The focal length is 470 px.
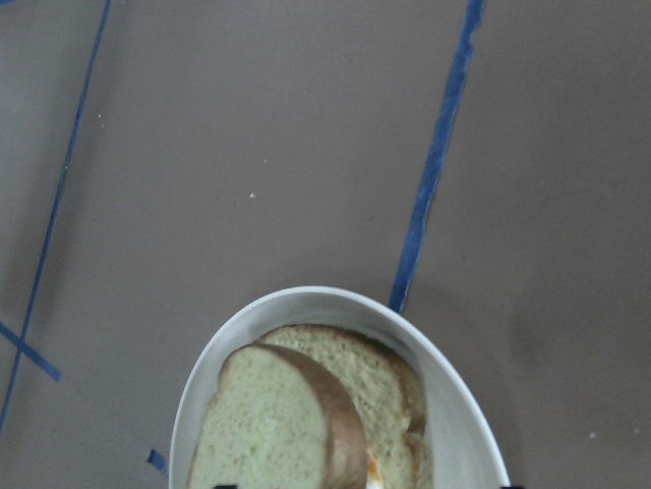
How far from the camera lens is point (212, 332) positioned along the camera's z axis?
32.3 centimetres

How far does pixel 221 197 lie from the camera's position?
1.106 feet

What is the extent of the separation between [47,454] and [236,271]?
284 millimetres

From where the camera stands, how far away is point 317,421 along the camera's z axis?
0.184 m

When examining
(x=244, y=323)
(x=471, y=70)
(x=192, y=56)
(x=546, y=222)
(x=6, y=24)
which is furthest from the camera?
(x=6, y=24)

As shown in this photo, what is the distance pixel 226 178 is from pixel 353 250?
12.3 cm

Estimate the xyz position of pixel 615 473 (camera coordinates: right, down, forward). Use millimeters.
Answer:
(112, 89, 180)

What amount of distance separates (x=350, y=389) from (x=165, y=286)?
0.657 feet

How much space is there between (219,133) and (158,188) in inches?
3.06

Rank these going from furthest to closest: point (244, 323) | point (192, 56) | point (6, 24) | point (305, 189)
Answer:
point (6, 24) → point (192, 56) → point (305, 189) → point (244, 323)

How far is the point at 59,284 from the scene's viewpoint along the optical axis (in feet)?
1.504

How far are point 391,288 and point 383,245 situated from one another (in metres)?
0.024

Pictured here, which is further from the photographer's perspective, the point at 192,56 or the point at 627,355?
the point at 192,56

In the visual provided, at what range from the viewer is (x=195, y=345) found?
0.330 meters

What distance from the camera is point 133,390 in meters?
0.365

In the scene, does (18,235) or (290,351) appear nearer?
(290,351)

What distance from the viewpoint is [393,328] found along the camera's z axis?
8.61 inches

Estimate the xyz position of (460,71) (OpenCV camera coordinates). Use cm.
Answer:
(6.9, -8.8, 24.2)

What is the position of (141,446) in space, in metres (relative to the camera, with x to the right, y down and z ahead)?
(-0.138, 0.151, 0.350)

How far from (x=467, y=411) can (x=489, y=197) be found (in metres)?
0.098

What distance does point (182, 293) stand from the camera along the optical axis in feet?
1.138

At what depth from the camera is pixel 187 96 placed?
1.240ft
